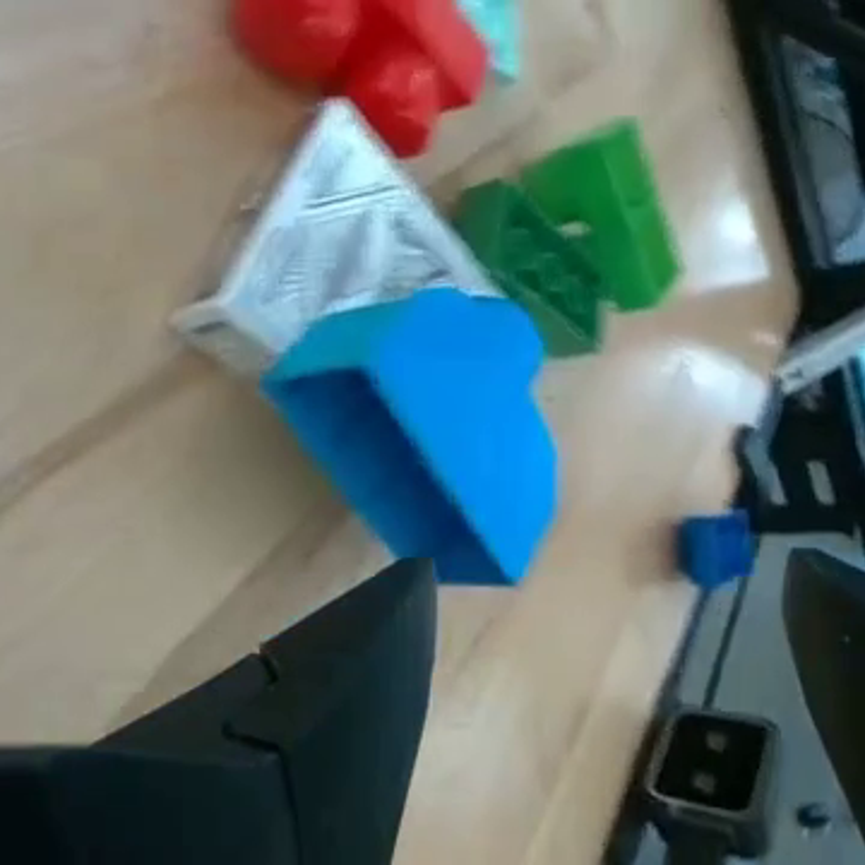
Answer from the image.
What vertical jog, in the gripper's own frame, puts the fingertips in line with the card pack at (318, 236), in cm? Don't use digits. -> Up four centimetres.
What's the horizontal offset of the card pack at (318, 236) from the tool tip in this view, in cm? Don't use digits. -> Left six centimetres.
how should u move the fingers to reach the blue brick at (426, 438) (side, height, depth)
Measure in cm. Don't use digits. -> Left three centimetres; up zero centimetres; forward four centimetres.
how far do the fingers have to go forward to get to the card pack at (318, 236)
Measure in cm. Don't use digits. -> Eight centimetres.
